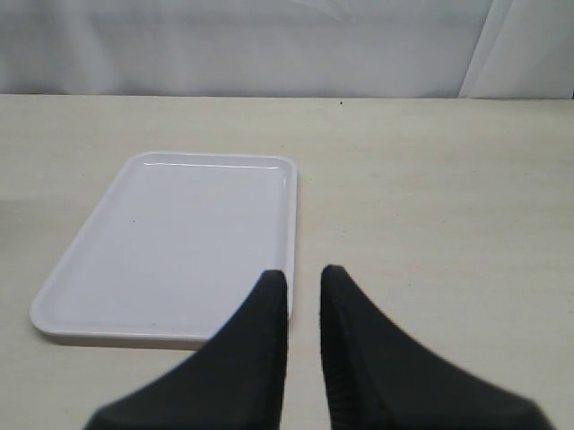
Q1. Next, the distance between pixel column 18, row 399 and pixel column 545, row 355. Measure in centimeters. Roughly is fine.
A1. 37 cm

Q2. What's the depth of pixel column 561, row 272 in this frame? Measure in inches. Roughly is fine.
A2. 15 in

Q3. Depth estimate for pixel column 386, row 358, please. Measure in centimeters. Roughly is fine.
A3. 7 cm

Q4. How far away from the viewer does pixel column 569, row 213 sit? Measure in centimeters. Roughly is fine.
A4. 46 cm

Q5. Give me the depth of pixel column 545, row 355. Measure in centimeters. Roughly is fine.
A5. 32 cm

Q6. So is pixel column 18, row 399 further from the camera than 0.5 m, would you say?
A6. No

